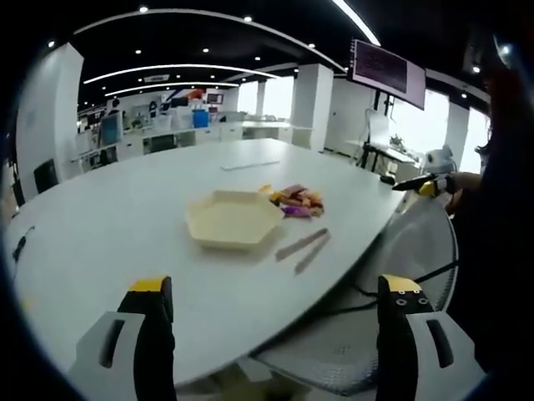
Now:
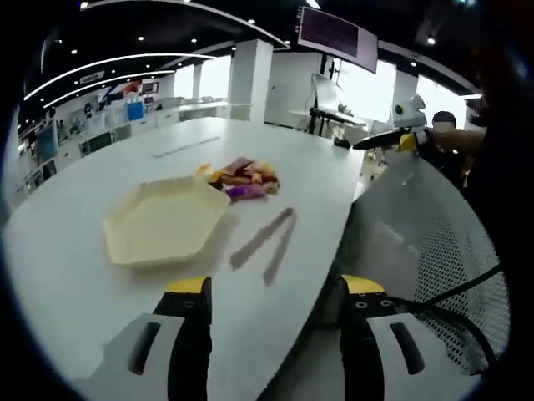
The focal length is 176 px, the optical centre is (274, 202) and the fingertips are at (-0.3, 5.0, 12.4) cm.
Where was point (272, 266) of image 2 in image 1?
[302, 264]
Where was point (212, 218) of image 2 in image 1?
[269, 224]
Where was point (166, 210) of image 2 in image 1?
[234, 213]
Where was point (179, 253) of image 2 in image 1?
[243, 241]
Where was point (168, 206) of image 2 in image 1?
[236, 211]
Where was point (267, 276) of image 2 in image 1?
[297, 270]
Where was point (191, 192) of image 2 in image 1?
[255, 204]
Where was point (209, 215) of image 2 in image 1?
[267, 222]
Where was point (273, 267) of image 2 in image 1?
[302, 265]
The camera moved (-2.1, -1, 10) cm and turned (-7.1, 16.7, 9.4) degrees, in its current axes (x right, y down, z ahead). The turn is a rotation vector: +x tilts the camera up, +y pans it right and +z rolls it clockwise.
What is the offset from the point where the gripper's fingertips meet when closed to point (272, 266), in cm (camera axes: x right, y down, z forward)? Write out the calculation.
In image 1: (302, 264)
Lens distortion: small
With the camera's turn undone = (302, 264) rotated by (7.1, -16.7, -9.4) degrees = (258, 239)
Shift in y = 239 − 266 = -27 px
Pixels from centre = 239 − 202 = 37 px
Depth = (focal length × move down − pixels from centre × move ahead) ÷ shift = (176 × (-1) − 37 × 10) ÷ (-27) = (-176 − 370) ÷ (-27) = -546 ÷ (-27) = 20.2 cm
Right of the camera ≈ -0.3 cm
Down from the camera ≈ 7.6 cm
Offset = (right, down, depth) − fingertips = (-0.3, 7.6, 20.2) − (-0.3, 5.0, 12.4) = (0.0, 2.6, 7.8) cm
If I closed now, would that point be between the fingertips? no
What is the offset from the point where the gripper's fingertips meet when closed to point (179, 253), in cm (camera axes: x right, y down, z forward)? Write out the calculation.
In image 1: (243, 241)
Lens distortion: too large to triangulate
Depth by eye ≈ 19.1 cm
Right of the camera ≈ -11.8 cm
Down from the camera ≈ 6.3 cm
Offset = (right, down, depth) − fingertips = (-11.8, 6.3, 19.1) − (-0.3, 5.0, 12.4) = (-11.5, 1.3, 6.7) cm
If I closed now, would that point be between the fingertips? no
